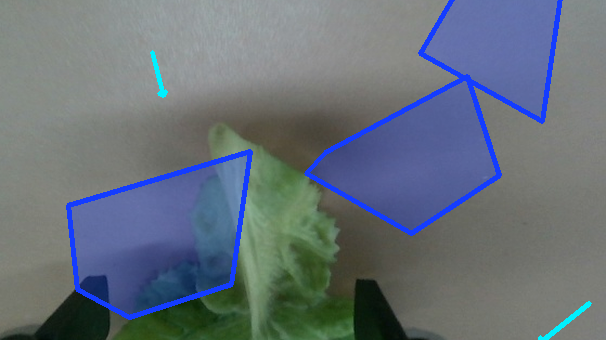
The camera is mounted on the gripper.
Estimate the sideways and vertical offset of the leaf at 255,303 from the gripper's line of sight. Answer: 0.8 cm right; 0.6 cm down
